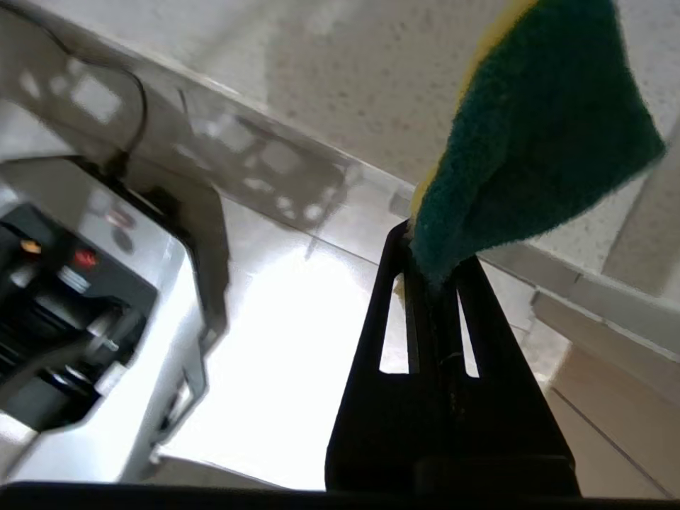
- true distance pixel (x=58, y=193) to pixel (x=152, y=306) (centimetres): 23
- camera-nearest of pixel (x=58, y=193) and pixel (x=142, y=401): pixel (x=58, y=193)
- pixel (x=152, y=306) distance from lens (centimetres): 83
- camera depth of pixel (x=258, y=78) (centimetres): 21
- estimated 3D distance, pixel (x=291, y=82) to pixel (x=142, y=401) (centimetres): 87
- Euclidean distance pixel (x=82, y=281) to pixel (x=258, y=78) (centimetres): 73
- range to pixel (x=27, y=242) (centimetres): 81
